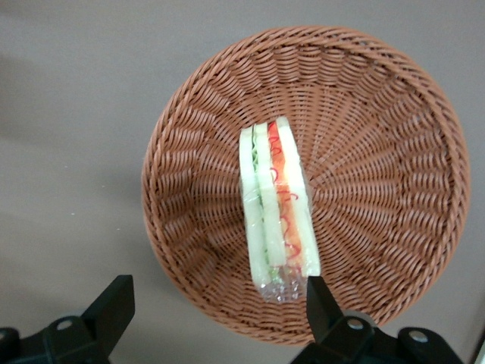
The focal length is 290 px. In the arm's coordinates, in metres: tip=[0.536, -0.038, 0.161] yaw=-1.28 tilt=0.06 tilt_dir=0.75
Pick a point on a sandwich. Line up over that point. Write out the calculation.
Sandwich: at (276, 213)
Where the gripper would land: (235, 219)
Gap right in the picture ≈ 0.036 m
Gap up in the picture ≈ 0.025 m
Picture right, in the arm's axes = (cos(yaw), sin(yaw)) = (cos(-1.28), sin(-1.28)) = (0.287, -0.958)
Picture up, in the arm's axes = (-sin(yaw), cos(yaw)) = (0.958, 0.287)
Move = gap right × picture right + gap up × picture up = 0.036 × (0.287, -0.958) + 0.025 × (0.958, 0.287) = (0.034, -0.027) m
Goal = tip + move = (0.536, -0.038) + (0.034, -0.027) = (0.570, -0.065) m
Distance to move = √(0.034² + (-0.027)²) = 0.043 m
Lined up already (within 0.02 m)? 0.043 ≥ 0.02, so no
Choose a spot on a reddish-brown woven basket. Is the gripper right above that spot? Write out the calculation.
Reddish-brown woven basket: at (379, 152)
Where the gripper would land: (235, 219)
Gap right in the picture ≈ 0.146 m
Gap up in the picture ≈ 0.069 m
Picture right, in the arm's axes = (cos(yaw), sin(yaw)) = (cos(-1.28), sin(-1.28)) = (0.287, -0.958)
Picture up, in the arm's axes = (-sin(yaw), cos(yaw)) = (0.958, 0.287)
Move = gap right × picture right + gap up × picture up = 0.146 × (0.287, -0.958) + 0.069 × (0.958, 0.287) = (0.108, -0.120) m
Goal = tip + move = (0.536, -0.038) + (0.108, -0.120) = (0.644, -0.158) m
Distance to move = √(0.108² + (-0.120)²) = 0.161 m
Lined up (within 0.02 m)? 0.161 ≥ 0.02, so no
